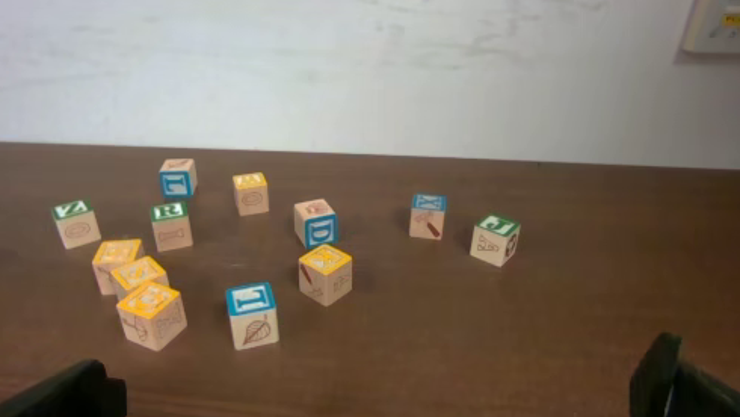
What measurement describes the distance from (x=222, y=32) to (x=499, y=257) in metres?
0.397

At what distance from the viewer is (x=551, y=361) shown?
1.086 feet

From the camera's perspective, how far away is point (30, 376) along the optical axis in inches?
11.88

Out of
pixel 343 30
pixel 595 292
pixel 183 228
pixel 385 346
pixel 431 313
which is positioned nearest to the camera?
pixel 385 346

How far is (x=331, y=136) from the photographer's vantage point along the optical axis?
62.1cm

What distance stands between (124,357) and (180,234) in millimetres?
134

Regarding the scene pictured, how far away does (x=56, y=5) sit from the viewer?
549 mm

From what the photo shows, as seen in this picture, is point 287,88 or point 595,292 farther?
point 287,88

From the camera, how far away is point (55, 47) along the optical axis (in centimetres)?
57.3

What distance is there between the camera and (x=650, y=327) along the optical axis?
0.365 metres

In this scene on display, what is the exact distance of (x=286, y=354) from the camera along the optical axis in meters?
0.328

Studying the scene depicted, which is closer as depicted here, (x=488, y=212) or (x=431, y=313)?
(x=431, y=313)

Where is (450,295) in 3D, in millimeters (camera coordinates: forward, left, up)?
(390, -64, -69)

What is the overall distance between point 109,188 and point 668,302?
0.550m

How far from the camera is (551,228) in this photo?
0.485m

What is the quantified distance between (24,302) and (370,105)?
0.407 meters

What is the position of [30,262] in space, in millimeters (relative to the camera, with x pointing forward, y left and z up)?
(407, 291, -46)

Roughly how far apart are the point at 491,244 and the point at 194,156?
389 mm

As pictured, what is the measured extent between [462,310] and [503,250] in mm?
74

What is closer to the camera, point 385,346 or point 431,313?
point 385,346

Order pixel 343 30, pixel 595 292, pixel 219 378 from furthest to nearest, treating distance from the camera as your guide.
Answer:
pixel 343 30 > pixel 595 292 > pixel 219 378

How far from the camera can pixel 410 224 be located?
1.580 ft

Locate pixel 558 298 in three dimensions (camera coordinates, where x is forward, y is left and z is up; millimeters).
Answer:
(391, -148, -71)
